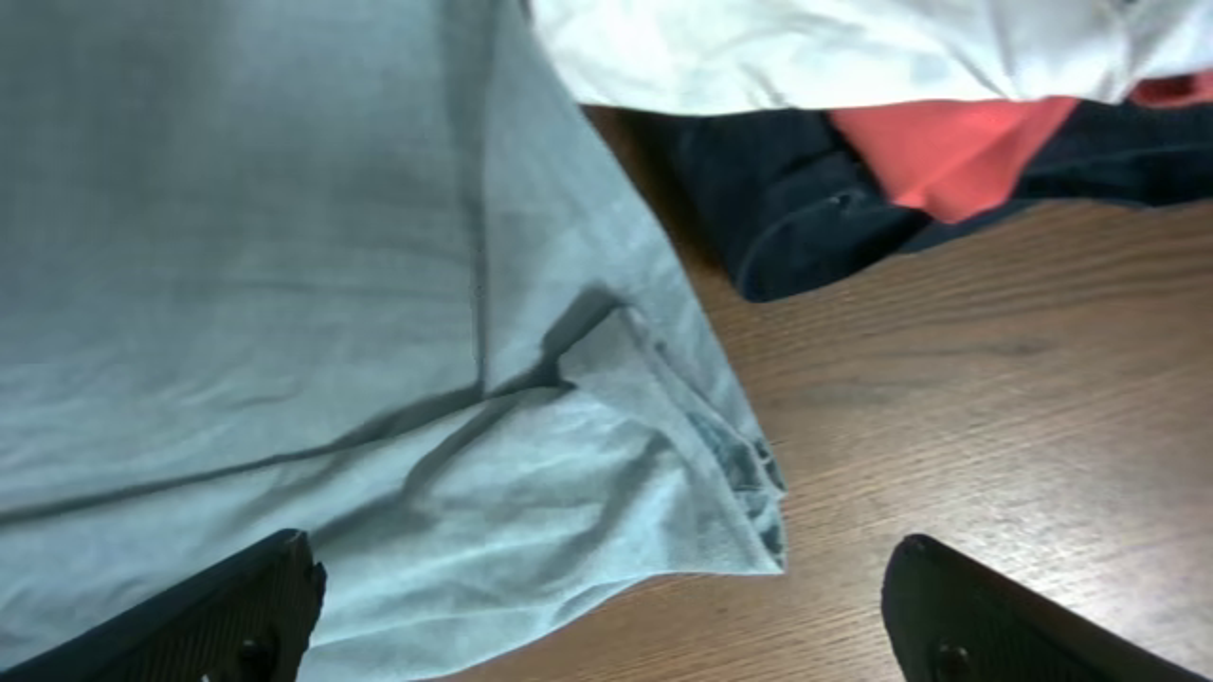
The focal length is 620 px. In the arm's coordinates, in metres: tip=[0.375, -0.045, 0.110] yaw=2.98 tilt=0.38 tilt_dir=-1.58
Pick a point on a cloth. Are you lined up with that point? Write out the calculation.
Cloth: at (361, 341)
Going straight down, the gripper lands at: (622, 424)
Gap right in the image ≈ -0.092 m
Gap up in the image ≈ 0.026 m
Image right, in the arm's axes = (cos(yaw), sin(yaw)) = (cos(2.98), sin(2.98)) = (-0.987, 0.161)
Image up, in the arm's axes = (-sin(yaw), cos(yaw)) = (-0.161, -0.987)
Move = gap right × image right + gap up × image up = -0.092 × (-0.987, 0.161) + 0.026 × (-0.161, -0.987) = (0.087, -0.040) m
Target = tip + move = (0.375, -0.045) + (0.087, -0.040) = (0.462, -0.085) m
Length of the move = √(0.087² + (-0.040)²) = 0.096 m
Lined up (within 0.02 m)? 0.096 ≥ 0.02, so no
